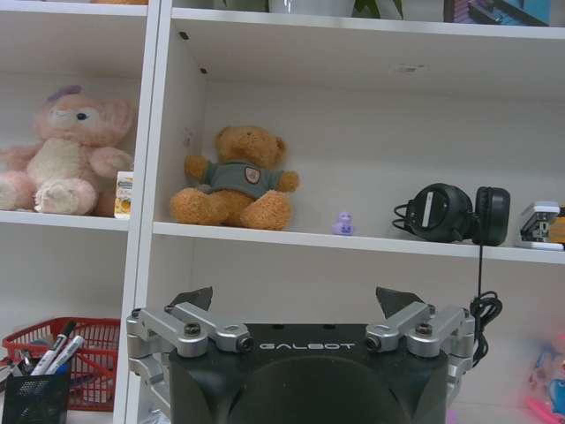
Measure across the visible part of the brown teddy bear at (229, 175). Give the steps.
True size ≈ 21.9 cm
Endpoints: (186, 172), (298, 181)
Apparent size = √((298 − 186)² + (181 − 172)²) = 112 px
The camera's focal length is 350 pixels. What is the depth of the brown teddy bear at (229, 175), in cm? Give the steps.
Depth = focal length × true size / apparent size = 350 × 21.9 / 112 = 68.4 cm
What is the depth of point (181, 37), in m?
0.598
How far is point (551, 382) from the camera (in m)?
0.663
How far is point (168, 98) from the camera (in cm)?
56.4
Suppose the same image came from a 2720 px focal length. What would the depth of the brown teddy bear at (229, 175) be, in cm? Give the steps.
Depth = focal length × true size / apparent size = 2720 × 21.9 / 112 = 531.9 cm
